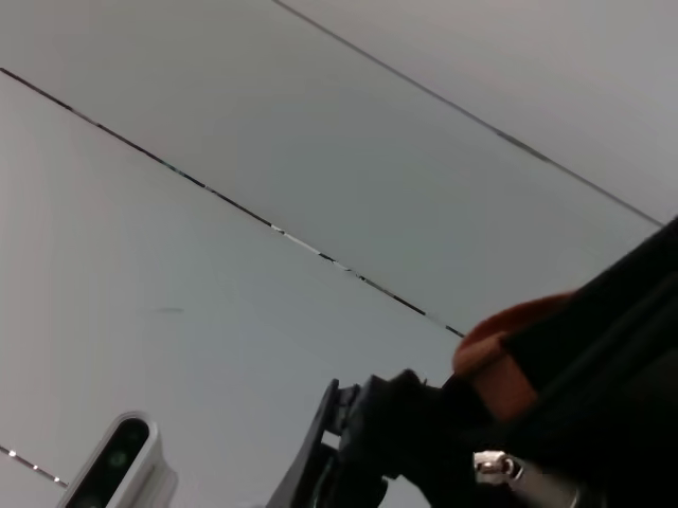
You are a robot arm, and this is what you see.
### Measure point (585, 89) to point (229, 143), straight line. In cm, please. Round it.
approximately 43 cm

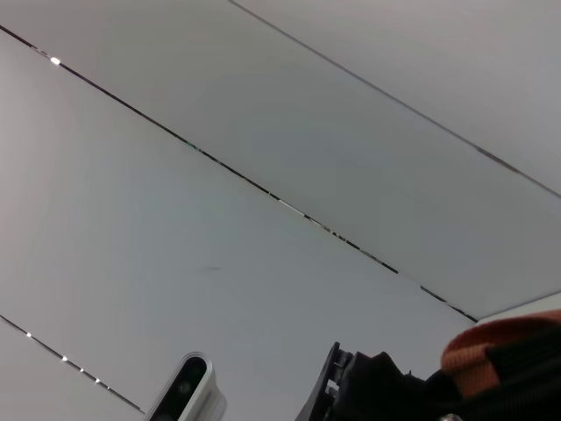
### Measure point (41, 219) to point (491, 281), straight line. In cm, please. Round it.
approximately 72 cm

